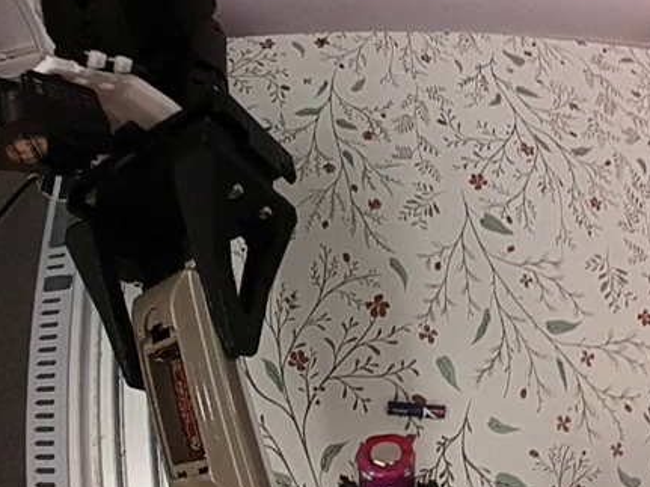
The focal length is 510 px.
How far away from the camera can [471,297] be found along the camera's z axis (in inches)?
16.28

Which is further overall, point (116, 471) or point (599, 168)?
point (599, 168)

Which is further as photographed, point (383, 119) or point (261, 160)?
point (383, 119)

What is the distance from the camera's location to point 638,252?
43.6 centimetres

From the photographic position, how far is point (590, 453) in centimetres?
34.5

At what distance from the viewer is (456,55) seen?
565 millimetres

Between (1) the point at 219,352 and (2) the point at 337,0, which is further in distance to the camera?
(2) the point at 337,0

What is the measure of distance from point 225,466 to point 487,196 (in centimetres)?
37.3

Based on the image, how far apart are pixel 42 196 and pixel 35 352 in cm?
15.8

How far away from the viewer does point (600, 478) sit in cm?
33.4

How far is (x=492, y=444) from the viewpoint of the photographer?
0.353 meters

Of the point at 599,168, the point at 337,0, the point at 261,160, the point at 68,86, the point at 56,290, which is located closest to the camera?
the point at 68,86

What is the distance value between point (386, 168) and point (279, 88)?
15.2 centimetres

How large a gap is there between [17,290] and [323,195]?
0.967ft

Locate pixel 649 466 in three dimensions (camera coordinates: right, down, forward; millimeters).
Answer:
(261, 187, 335)

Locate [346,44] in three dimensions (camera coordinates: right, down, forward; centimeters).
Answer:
(2.1, -23.1, 56.8)

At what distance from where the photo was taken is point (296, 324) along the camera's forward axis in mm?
401

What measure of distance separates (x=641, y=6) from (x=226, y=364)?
2.571ft

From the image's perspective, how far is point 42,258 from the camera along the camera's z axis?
424mm

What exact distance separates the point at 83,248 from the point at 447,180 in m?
0.348

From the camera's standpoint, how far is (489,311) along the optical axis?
1.335ft

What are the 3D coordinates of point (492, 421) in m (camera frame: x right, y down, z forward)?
(0.125, 0.137, 0.361)

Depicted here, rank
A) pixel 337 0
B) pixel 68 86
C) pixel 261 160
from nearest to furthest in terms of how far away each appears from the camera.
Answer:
1. pixel 68 86
2. pixel 261 160
3. pixel 337 0
